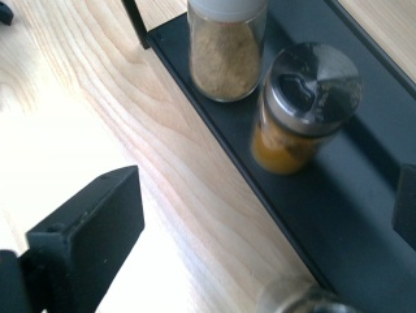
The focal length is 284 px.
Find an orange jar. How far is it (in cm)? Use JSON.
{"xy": [304, 109], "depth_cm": 16.7}
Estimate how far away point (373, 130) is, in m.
0.302
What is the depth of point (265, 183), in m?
0.277
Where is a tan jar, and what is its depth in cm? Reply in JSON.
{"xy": [226, 44], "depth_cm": 22.8}
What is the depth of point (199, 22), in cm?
21.8
